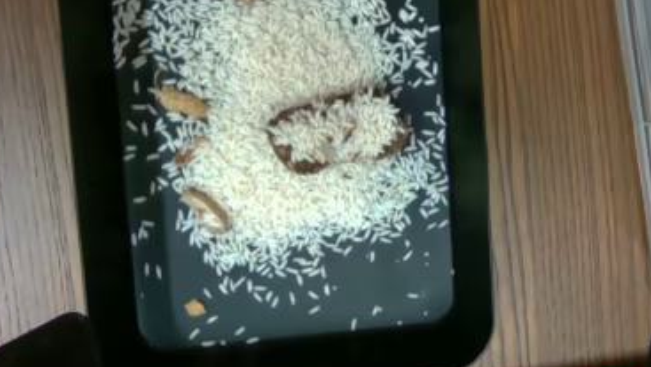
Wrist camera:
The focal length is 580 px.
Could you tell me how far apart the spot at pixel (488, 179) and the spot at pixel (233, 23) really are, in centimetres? Around 15.8 centimetres, point to point.
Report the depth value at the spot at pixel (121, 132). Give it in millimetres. I'd estimate 298 millimetres.
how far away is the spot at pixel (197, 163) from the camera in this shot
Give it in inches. 11.8 inches from the camera.
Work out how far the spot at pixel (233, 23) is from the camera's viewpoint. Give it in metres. Roughly 0.292 metres from the viewpoint.
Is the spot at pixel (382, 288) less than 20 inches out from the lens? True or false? True.
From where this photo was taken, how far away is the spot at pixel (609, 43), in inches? Roughly 11.9 inches.
